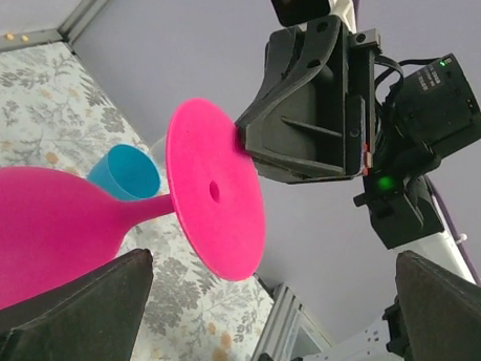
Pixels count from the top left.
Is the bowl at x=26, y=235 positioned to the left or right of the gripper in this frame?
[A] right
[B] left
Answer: [B] left
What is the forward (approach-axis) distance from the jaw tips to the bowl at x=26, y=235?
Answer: 1.8 cm
